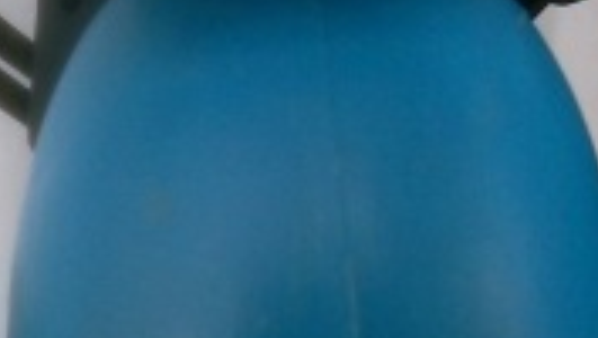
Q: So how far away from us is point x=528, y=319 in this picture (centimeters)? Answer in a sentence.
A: Looking through the camera, point x=528, y=319 is about 5.7 centimeters away.
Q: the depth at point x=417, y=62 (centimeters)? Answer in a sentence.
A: The depth of point x=417, y=62 is 7.1 centimeters.
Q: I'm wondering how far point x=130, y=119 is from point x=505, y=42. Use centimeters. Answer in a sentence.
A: Measured in 3D, the distance from point x=505, y=42 to point x=130, y=119 is 3.6 centimeters.
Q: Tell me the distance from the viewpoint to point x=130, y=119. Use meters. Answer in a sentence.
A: Looking through the camera, point x=130, y=119 is about 0.067 meters away.
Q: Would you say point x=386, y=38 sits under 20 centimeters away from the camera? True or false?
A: true
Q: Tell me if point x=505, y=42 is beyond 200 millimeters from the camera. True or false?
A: false
